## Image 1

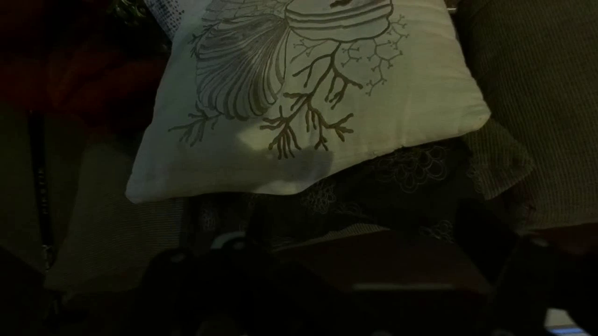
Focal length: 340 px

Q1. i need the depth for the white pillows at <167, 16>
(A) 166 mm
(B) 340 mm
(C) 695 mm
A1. C

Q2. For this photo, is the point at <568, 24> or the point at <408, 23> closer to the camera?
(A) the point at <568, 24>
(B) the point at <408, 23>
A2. B

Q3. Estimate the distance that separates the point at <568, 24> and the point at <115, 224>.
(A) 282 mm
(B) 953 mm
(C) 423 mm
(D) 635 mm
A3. B

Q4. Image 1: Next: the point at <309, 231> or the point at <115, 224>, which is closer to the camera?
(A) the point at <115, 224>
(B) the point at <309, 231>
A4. B

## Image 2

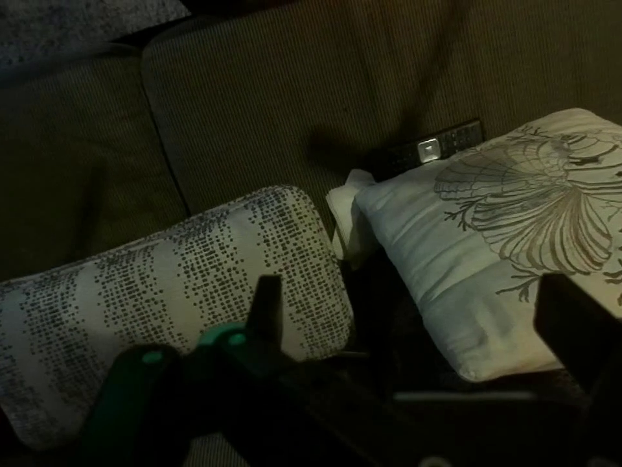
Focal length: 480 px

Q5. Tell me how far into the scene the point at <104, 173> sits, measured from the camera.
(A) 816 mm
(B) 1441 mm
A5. A

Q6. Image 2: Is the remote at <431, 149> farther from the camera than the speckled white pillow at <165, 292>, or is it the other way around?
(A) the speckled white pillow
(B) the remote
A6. B

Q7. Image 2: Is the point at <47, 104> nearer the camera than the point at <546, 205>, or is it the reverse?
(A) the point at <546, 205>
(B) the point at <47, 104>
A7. A

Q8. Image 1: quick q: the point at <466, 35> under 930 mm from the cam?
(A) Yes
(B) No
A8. A

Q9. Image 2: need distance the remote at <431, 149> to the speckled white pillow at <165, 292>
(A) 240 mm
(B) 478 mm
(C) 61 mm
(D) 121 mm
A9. B

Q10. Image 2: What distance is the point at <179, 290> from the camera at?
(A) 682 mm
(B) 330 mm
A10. A

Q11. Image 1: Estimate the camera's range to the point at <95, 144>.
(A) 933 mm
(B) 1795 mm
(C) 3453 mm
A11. A

